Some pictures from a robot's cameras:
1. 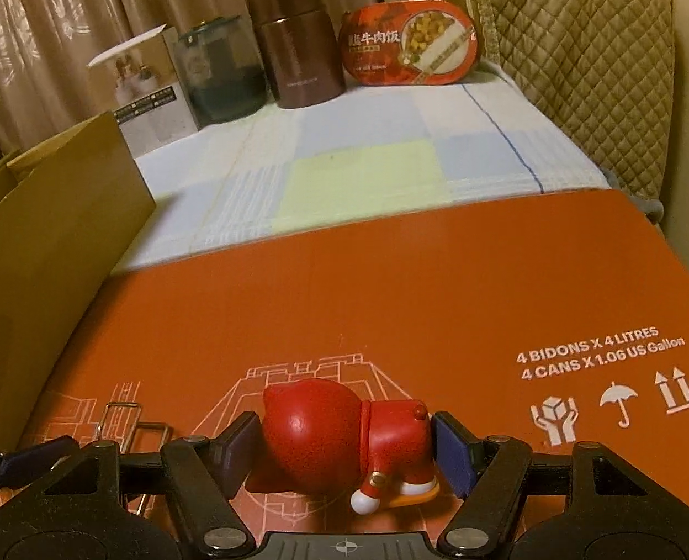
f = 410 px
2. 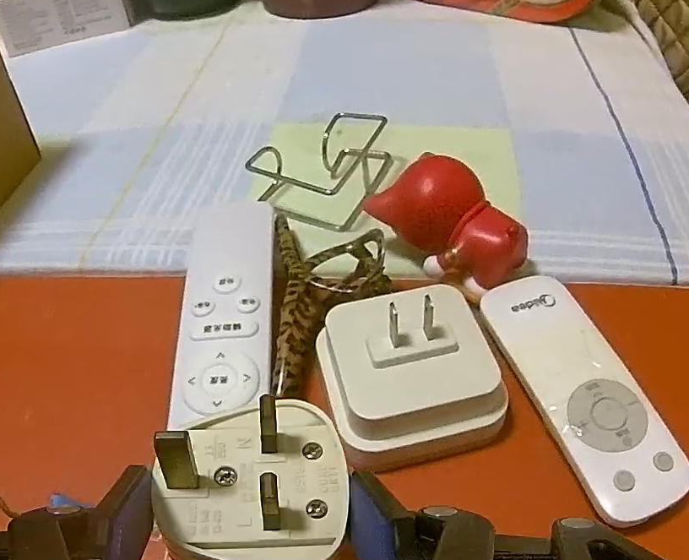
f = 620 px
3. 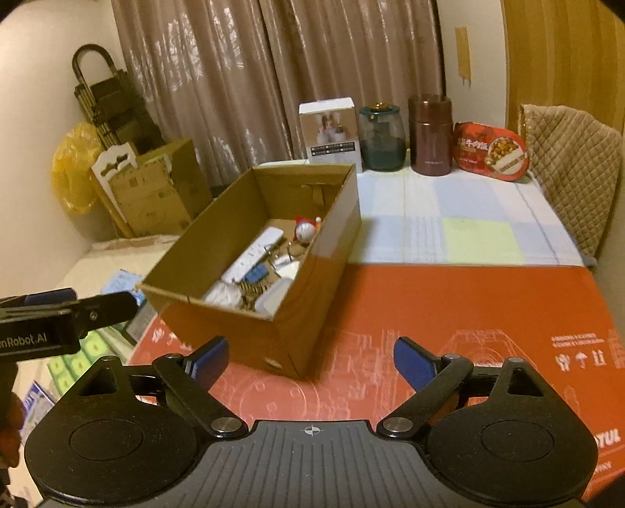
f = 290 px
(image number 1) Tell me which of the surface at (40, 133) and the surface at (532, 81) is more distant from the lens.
surface at (40, 133)
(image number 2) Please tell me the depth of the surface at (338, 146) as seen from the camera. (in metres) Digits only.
0.373
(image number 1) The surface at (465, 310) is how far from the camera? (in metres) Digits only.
0.235
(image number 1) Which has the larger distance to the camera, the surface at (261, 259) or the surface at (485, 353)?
surface at (261, 259)
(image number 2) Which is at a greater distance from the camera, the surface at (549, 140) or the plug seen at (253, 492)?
surface at (549, 140)
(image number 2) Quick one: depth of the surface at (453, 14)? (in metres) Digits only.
0.512
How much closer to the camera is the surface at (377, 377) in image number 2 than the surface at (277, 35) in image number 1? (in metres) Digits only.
0.282
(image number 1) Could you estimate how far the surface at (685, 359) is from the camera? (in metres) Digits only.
0.170
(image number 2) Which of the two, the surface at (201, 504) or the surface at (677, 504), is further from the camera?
surface at (677, 504)
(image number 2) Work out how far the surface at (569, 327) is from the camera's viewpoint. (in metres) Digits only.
0.246
